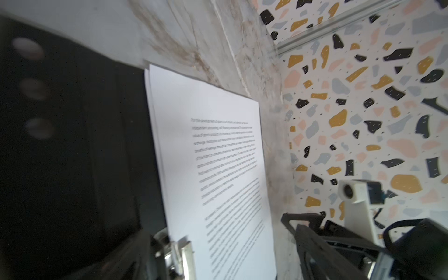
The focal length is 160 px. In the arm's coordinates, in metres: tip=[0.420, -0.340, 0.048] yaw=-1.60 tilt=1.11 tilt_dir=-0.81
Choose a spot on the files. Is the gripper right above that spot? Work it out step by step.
Files: pixel (218, 157)
Going straight down, the gripper lands at: (176, 228)
Gap right in the image ≈ 0.053 m
Gap up in the image ≈ 0.056 m
Image right, in the arm's axes = (cos(yaw), sin(yaw)) = (cos(-1.60), sin(-1.60)) = (-0.029, -1.000)
Image up, in the arm's axes = (-sin(yaw), cos(yaw)) = (1.000, -0.029)
Move = gap right × image right + gap up × image up = 0.053 × (-0.029, -1.000) + 0.056 × (1.000, -0.029) = (0.054, -0.055) m
Target = tip + move = (0.420, -0.340) + (0.054, -0.055) = (0.474, -0.395) m
Distance to move = √(0.054² + (-0.055)²) = 0.077 m
Lined up (within 0.02 m)? 0.077 ≥ 0.02, so no
